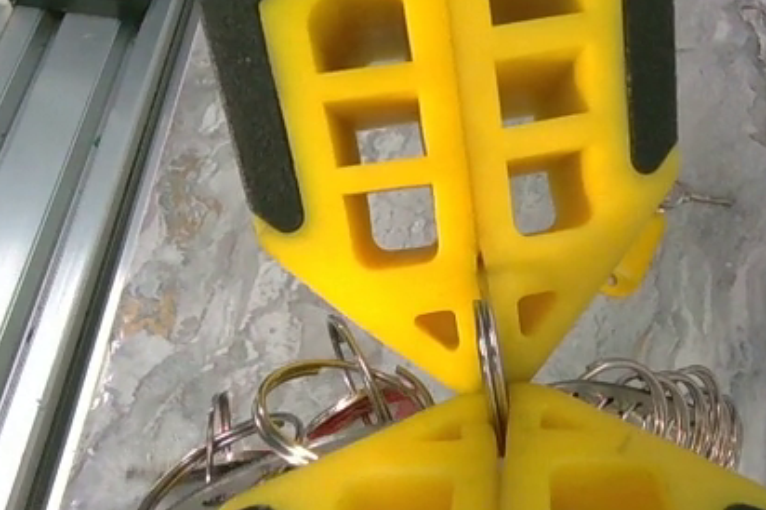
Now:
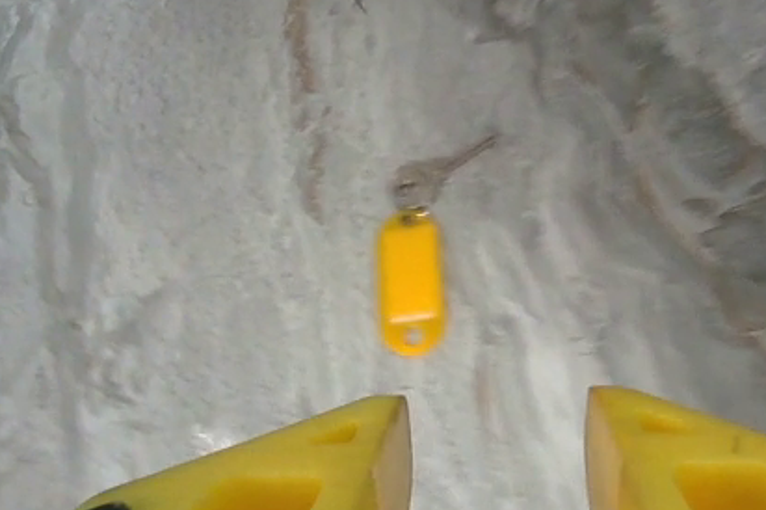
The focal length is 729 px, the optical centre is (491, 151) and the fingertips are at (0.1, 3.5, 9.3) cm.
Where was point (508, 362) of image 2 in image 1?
[665, 344]
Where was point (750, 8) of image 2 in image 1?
out of view
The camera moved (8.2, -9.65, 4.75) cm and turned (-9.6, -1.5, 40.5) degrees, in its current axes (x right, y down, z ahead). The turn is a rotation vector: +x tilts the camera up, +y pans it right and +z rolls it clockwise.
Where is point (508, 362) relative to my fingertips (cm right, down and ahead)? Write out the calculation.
Same point in image 1: (665, 344)
Lens distortion: small
Without the rotation = (665, 344) rotated by (9.6, 1.5, -40.5) degrees = (723, 66)
Disparity in y = 66 - 362 = -296 px
Pixels from centre = 66 - 151 = -85 px
Depth = (focal length * move down - pixels from centre * move ahead) / disparity = (729 * (-9.65) - (-85) * 4.75) / (-296) = (-7034.85 - (-403.75)) / (-296) = -6631.1 / (-296) = 22.4 cm
Right of the camera = (x - centre x) * depth / focal length = (508 - 491) * 22.4 / 729 = 0.5 cm
Down from the camera = (y - centre y) * depth / focal length = (362 - 151) * 22.4 / 729 = 6.5 cm
Offset = (right, down, depth) - fingertips = (0.5, 6.5, 22.4) - (0.1, 3.5, 9.3) = (0.4, 3.0, 13.1) cm
Between the fingers? no
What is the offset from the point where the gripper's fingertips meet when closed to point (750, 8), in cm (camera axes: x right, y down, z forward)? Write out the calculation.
Same point in image 1: out of view, so can't triangulate
Depth: about 26.2 cm
Right of the camera = (x - centre x) * depth / focal length = (750 - 491) * 26.2 / 729 = 9.3 cm
Down from the camera = (y - centre y) * depth / focal length = (8 - 151) * 26.2 / 729 = -5.1 cm
Offset = (right, down, depth) - fingertips = (9.3, -5.1, 26.2) - (0.1, 3.5, 9.3) = (9.2, -8.6, 16.9) cm
Between the fingers? no
